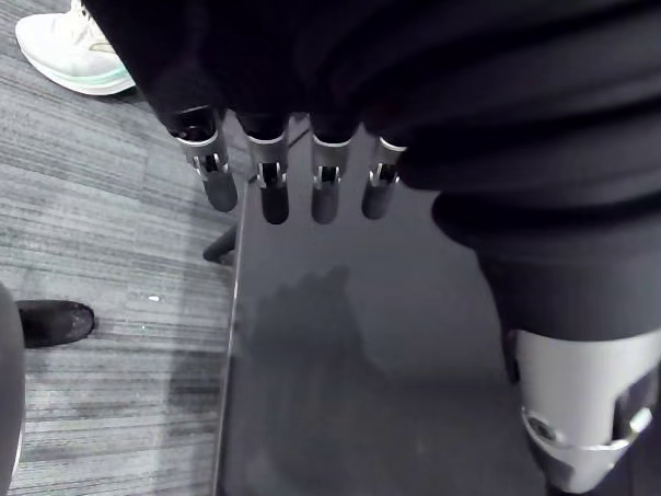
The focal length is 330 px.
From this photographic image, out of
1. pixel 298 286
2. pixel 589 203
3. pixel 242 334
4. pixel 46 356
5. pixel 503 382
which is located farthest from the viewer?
pixel 46 356

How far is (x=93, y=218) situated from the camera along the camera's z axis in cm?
56.2

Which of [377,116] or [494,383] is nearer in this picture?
[377,116]

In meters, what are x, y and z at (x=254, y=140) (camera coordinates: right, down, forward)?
(-0.030, -0.043, 0.135)

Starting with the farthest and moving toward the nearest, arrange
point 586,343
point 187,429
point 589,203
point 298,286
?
point 187,429
point 298,286
point 586,343
point 589,203

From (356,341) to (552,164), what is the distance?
180 millimetres

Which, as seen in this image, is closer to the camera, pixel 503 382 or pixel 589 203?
pixel 589 203

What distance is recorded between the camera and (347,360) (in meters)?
0.210

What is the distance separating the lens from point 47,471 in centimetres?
46.8

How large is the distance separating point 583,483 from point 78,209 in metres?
0.677

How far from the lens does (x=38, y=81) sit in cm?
55.0

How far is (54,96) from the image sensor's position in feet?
1.832

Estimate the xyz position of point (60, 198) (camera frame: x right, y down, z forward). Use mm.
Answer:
(-424, -77, 539)

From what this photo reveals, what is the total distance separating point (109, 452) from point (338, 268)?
0.543m

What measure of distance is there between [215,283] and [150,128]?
1.025 ft

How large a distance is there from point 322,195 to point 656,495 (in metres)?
0.155

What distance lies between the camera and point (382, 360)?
0.185 metres

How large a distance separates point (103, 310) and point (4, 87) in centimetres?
36.9

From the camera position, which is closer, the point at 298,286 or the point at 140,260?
the point at 298,286

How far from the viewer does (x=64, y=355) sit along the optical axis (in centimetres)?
50.6

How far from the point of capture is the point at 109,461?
1.687ft

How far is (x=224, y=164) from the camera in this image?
0.148 m

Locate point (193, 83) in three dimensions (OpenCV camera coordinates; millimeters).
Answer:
(-29, -35, 74)
